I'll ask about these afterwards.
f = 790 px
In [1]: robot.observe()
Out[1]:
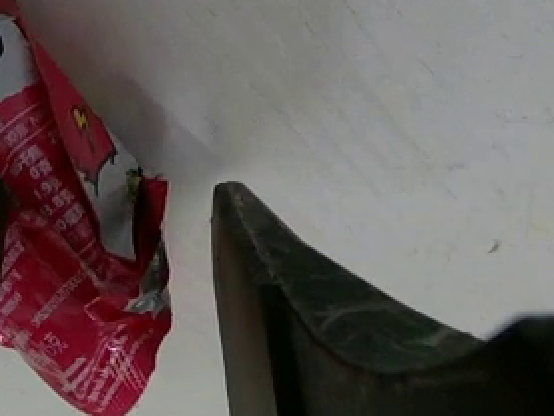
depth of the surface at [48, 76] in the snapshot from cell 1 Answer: ~0.124 metres
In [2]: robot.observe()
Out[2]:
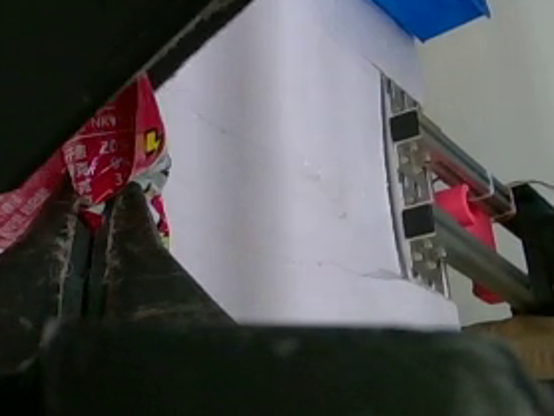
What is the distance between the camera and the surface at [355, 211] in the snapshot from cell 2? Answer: ~0.730 metres
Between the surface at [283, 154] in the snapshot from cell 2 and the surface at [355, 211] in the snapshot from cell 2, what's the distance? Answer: ~0.112 metres
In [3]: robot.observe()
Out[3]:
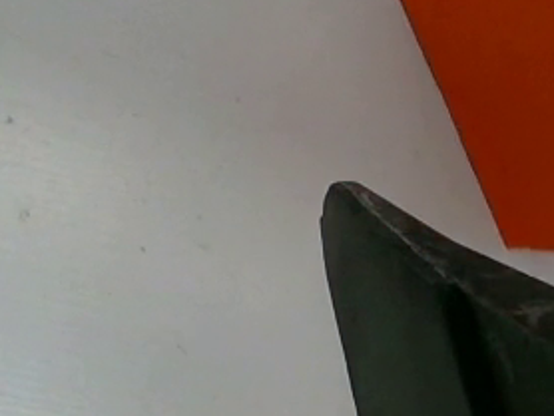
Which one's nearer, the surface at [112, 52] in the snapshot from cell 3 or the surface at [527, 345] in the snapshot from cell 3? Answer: The surface at [527, 345] in the snapshot from cell 3
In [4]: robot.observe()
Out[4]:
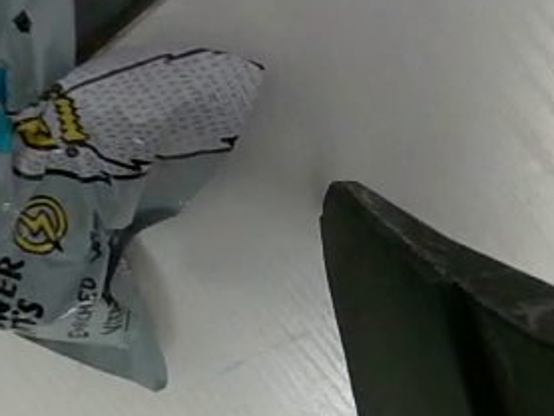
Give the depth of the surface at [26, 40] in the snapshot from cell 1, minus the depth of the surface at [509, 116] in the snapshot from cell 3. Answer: -0.387 metres
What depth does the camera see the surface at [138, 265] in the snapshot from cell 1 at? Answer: ~0.136 metres
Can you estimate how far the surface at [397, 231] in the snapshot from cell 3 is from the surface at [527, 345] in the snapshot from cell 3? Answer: ~0.040 metres
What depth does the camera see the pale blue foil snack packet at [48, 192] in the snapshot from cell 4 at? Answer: ~0.147 metres
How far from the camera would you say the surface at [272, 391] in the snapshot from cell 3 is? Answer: ~0.450 metres
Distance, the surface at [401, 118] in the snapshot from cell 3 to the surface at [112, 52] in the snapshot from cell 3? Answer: ~0.207 metres
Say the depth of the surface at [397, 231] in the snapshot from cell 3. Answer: ~0.118 metres
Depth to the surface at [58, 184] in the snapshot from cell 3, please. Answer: ~0.367 metres
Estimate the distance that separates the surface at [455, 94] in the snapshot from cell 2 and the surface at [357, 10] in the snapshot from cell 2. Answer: ~1.366 metres
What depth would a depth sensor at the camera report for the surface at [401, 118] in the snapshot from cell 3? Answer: ~0.514 metres
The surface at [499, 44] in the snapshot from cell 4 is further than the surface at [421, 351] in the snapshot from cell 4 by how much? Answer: ~0.038 metres
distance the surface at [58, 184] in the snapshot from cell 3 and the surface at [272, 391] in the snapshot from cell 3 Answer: ~0.170 metres
